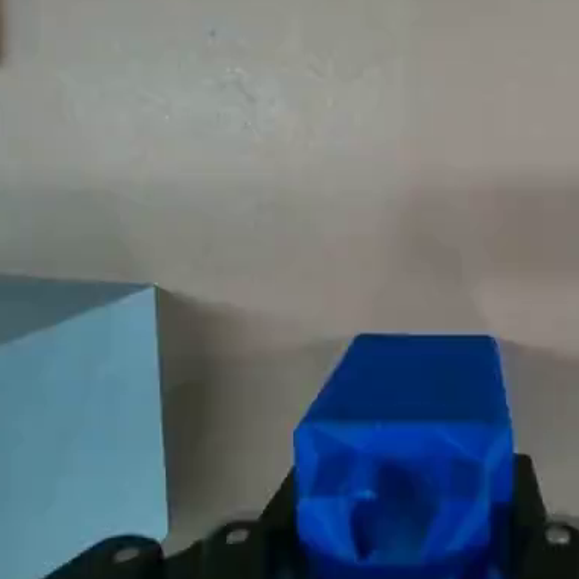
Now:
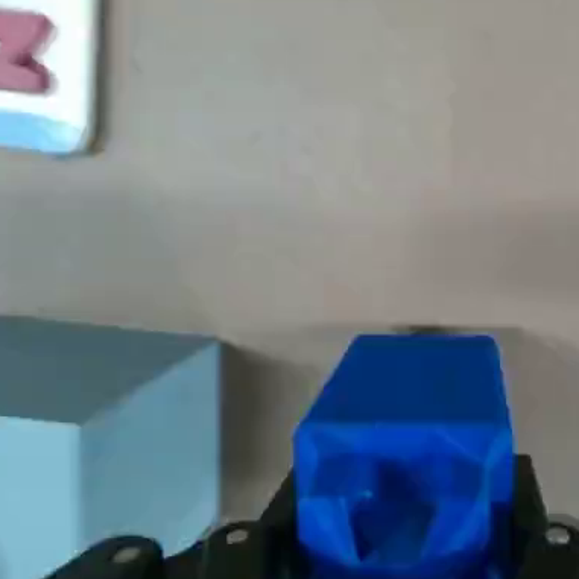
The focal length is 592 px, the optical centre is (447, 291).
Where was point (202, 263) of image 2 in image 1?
[126, 197]
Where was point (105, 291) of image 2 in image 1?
[17, 237]
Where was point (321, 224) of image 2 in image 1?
[261, 141]
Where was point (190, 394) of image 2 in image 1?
[116, 347]
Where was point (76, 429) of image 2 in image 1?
out of view
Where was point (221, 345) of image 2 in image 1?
[158, 291]
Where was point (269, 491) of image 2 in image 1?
[226, 460]
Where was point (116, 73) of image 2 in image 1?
out of view
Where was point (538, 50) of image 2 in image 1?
out of view
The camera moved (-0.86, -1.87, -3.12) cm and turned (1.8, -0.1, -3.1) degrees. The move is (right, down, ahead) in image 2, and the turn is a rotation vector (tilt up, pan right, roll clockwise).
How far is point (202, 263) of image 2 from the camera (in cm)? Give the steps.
Same point in image 1: (126, 197)
Lens distortion: small
With the camera's turn undone = (126, 197) rotated by (-1.8, 0.1, 3.1) degrees = (134, 199)
Disparity in x = 134 - 202 = -68 px
Pixels from centre = 134 - 447 = -313 px
Depth = (focal length * move right - pixels from centre * move ahead) / disparity = (592 * (-0.86) - (-313) * (-3.12)) / (-68) = (-509.12 - 976.56) / (-68) = -1485.68 / (-68) = 21.8 cm
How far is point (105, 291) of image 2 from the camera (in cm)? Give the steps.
Same point in image 1: (17, 237)
Lens distortion: too large to triangulate
Estimated depth ~ 21.8 cm
